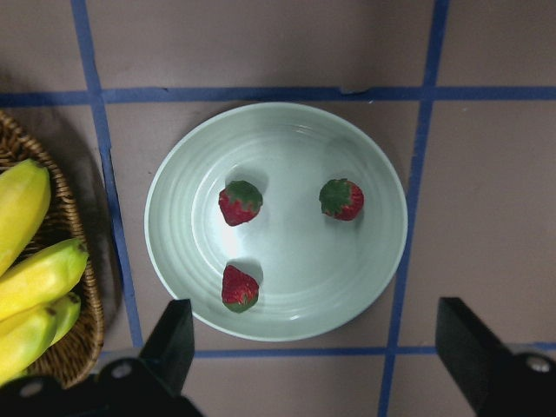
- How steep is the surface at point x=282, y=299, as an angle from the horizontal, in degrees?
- 13°.
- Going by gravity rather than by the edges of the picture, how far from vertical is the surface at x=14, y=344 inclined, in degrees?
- 78°.
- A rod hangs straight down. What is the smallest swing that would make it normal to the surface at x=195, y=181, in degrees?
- 19°.
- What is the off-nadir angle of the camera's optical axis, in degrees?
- 23°.
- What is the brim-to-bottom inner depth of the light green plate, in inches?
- 0.8 inches.
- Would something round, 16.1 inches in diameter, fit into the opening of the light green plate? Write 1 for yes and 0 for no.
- 0
